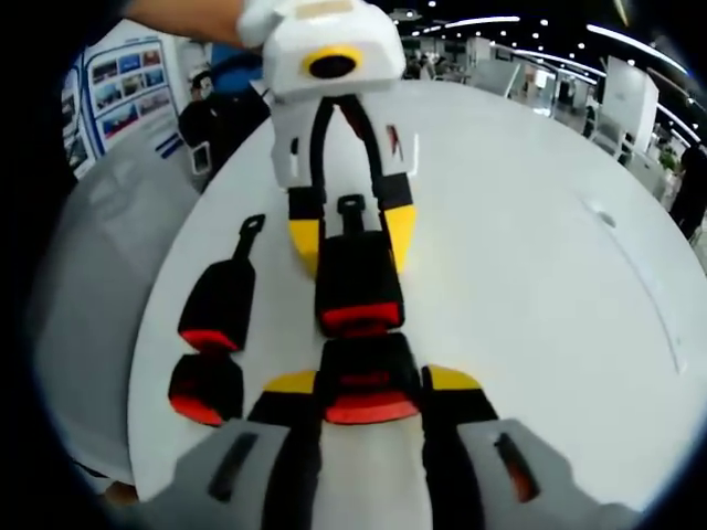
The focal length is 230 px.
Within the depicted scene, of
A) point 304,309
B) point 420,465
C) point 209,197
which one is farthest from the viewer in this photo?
point 209,197

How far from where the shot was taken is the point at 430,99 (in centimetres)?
62.7

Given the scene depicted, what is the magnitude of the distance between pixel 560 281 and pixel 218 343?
0.889ft

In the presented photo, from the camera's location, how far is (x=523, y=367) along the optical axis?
115 mm

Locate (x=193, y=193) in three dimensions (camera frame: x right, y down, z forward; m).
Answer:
(-0.305, -0.133, 0.317)

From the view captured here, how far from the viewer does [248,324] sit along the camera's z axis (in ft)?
0.500

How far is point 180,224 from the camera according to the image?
28.3 cm

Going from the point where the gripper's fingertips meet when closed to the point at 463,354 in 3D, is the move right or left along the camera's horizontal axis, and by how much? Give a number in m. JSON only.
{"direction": "right", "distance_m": 0.056}

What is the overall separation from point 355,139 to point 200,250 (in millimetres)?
308

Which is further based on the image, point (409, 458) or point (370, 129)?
point (370, 129)

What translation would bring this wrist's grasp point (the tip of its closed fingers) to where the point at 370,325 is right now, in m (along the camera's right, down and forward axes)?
(-0.001, -0.029, 0.007)

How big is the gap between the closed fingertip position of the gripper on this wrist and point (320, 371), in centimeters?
3.2

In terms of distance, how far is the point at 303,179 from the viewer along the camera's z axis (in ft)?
0.458

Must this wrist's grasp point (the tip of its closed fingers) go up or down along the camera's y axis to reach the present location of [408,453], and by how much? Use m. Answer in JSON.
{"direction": "down", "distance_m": 0.038}

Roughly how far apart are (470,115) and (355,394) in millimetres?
674

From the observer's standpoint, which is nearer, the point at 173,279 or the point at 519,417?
the point at 519,417

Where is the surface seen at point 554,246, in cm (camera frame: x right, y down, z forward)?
(18.6, -2.2, 17.5)

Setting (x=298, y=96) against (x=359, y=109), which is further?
(x=359, y=109)

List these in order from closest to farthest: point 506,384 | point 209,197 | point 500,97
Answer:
point 506,384 < point 209,197 < point 500,97

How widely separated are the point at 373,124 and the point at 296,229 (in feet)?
0.284

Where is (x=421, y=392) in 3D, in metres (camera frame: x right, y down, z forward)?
(0.027, 0.060, 0.099)

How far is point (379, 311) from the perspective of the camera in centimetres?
12.6

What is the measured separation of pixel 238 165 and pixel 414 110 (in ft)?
1.489

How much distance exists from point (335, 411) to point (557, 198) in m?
0.347

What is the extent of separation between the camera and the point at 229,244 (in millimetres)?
219

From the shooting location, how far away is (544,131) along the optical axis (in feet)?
1.462

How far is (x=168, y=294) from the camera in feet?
0.607
